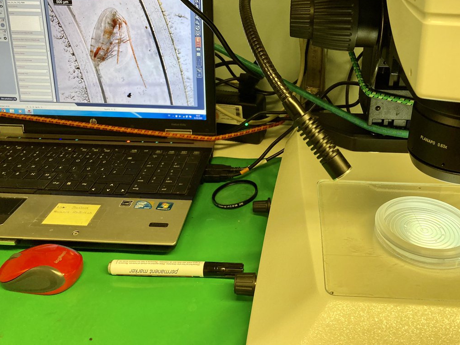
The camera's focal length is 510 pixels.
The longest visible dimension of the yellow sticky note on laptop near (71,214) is 7 cm.
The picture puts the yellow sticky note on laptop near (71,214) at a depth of 61 cm.
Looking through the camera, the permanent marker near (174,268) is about 54 cm away.
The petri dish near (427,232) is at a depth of 49 cm.
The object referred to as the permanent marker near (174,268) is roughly 14 cm long.
